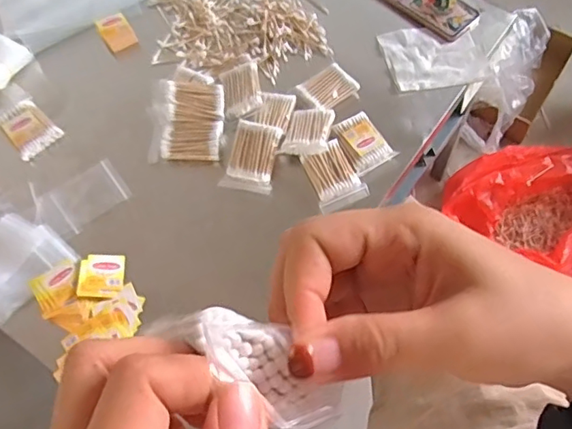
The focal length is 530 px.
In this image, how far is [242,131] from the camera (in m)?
0.686

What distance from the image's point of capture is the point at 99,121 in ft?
2.428

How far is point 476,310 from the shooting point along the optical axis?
0.179 m

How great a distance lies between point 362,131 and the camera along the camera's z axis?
69.5 centimetres

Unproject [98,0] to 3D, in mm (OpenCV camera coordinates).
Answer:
(-274, -317, 828)

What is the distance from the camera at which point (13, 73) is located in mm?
761

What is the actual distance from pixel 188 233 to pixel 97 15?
38.8 centimetres

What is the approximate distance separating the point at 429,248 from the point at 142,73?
0.666 metres

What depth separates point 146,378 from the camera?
0.530 ft

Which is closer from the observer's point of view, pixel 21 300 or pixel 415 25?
pixel 21 300

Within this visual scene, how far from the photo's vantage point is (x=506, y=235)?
3.463 feet

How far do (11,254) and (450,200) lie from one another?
2.568ft

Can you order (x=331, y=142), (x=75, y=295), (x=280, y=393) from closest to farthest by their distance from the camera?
(x=280, y=393) → (x=75, y=295) → (x=331, y=142)

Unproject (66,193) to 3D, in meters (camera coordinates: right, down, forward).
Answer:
(-0.265, -0.026, 0.690)

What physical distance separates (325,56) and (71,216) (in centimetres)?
40.2

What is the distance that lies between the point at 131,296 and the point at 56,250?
0.106 metres

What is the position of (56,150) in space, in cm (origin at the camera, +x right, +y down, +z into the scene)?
(-29.1, -8.2, 72.5)

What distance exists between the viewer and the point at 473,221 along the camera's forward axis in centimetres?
106.3

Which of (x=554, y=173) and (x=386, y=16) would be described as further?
(x=554, y=173)

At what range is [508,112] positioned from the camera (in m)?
1.100

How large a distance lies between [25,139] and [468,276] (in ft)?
2.195

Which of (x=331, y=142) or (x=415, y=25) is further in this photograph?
(x=415, y=25)

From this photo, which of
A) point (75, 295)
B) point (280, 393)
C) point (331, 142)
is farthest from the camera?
point (331, 142)
